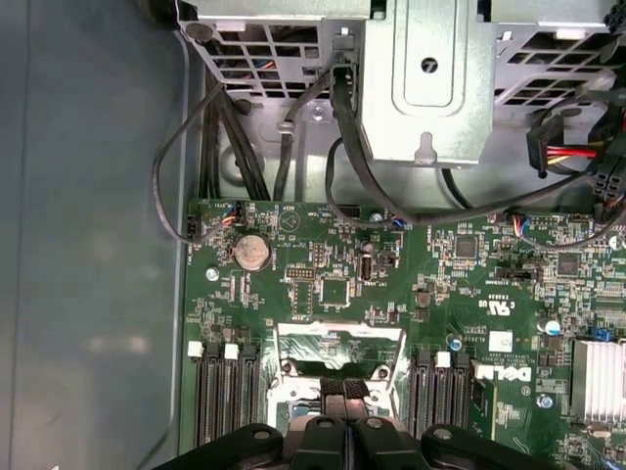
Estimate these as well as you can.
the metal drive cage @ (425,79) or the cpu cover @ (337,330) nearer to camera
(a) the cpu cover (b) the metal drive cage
b
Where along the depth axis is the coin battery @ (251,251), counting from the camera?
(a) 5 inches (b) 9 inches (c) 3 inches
b
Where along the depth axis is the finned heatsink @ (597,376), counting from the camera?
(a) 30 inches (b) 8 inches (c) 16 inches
b
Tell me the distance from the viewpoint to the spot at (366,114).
6 inches.
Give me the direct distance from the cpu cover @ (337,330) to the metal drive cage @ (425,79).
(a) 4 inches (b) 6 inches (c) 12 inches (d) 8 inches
b
